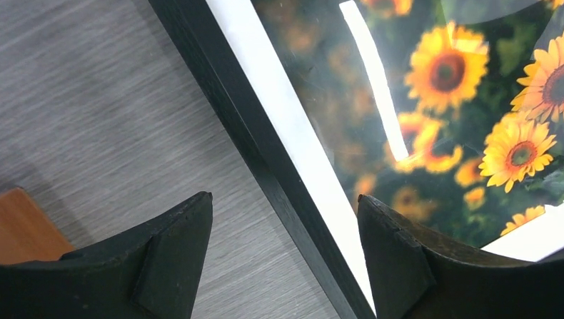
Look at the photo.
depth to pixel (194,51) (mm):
168
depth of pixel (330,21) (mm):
180
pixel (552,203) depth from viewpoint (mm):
245
